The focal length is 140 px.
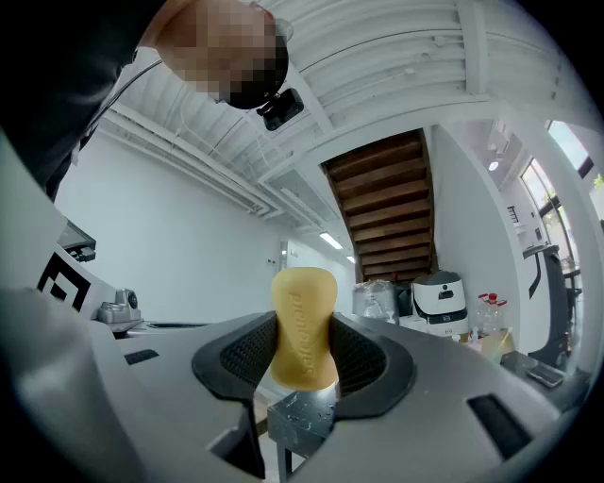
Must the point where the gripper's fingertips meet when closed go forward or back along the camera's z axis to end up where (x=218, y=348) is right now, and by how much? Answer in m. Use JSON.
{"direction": "back", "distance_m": 0.049}

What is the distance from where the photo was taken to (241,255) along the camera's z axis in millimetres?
1991

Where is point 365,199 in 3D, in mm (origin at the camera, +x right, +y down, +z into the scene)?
(836, -575, 1748)

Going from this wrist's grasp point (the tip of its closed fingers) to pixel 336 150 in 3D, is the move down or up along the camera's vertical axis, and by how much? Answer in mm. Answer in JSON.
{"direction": "up", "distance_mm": 1024}

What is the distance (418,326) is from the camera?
83.3cm

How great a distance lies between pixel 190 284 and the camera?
1.327m

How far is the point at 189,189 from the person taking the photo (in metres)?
1.474

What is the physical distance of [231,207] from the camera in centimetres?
199.2

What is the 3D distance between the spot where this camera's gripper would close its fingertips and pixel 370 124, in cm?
158.8

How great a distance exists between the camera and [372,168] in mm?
1530

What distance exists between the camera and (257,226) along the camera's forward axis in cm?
234.6

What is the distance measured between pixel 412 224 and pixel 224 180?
8.457 feet

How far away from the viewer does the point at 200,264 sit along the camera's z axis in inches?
58.31

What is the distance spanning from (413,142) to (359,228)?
4.446ft

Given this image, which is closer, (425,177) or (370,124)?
(370,124)

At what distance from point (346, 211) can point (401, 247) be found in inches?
43.09

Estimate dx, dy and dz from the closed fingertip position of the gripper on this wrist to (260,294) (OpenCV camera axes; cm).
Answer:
(-64.8, 77.0, 203.9)

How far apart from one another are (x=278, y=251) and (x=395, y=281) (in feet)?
7.157

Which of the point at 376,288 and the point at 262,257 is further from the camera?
the point at 262,257

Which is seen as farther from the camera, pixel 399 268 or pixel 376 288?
pixel 399 268

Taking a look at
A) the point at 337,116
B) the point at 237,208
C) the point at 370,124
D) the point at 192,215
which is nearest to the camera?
the point at 370,124

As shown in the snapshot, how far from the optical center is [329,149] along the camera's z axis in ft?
4.323

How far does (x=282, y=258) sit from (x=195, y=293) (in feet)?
5.232

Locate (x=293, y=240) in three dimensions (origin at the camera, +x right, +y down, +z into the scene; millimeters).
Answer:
(-185, -65, 3170)

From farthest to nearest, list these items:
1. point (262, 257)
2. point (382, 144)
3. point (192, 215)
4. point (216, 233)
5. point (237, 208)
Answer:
point (262, 257) → point (237, 208) → point (216, 233) → point (192, 215) → point (382, 144)

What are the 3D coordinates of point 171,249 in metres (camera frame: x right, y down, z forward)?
(-1.414, 0.070, 1.222)

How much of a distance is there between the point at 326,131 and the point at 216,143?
129.9 centimetres
